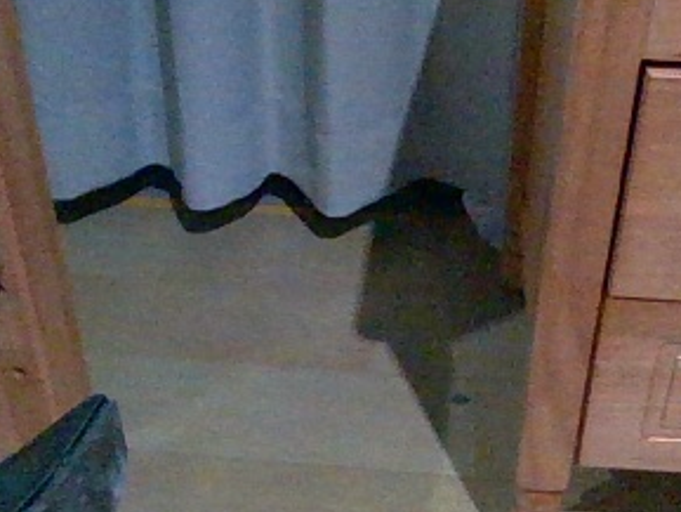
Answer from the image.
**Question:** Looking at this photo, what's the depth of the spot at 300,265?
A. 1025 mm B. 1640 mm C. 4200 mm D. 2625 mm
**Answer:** A

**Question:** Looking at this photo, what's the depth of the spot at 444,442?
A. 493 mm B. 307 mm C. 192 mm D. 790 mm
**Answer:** D

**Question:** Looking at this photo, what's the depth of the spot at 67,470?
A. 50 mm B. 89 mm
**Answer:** B

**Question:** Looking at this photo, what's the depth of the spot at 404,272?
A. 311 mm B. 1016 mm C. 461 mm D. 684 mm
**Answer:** B

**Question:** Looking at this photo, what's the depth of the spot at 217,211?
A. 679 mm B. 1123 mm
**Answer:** B

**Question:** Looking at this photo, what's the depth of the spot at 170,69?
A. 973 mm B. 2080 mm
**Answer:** A

